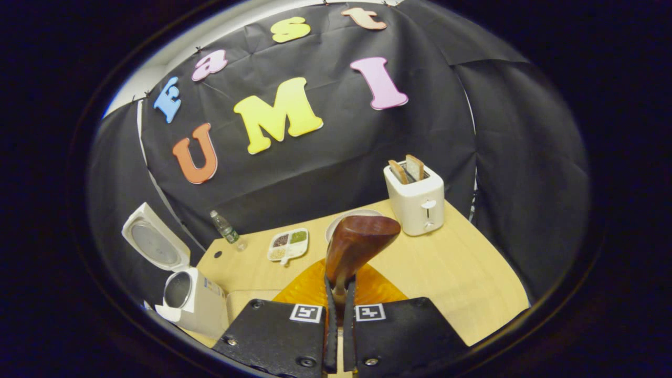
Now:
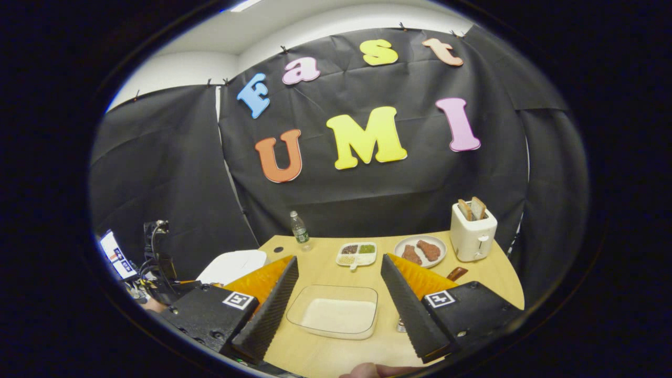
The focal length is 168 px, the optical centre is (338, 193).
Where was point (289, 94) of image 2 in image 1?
[197, 90]
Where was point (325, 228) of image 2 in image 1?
[258, 220]
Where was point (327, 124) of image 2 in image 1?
[235, 109]
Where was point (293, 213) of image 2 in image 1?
[213, 213]
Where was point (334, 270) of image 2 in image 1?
[266, 268]
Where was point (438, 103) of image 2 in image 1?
[352, 64]
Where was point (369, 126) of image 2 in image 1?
[277, 101]
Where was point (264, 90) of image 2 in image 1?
[176, 92]
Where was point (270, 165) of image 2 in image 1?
[188, 167]
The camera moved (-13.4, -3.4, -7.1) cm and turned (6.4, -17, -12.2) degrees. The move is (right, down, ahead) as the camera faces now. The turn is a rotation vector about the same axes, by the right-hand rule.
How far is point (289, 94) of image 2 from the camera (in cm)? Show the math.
Match in image 1: (197, 90)
Lens distortion: too large to triangulate
Depth ~ 77.4 cm
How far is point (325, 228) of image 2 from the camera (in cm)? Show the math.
Match in image 1: (258, 220)
Lens distortion: too large to triangulate
Depth ~ 91.0 cm
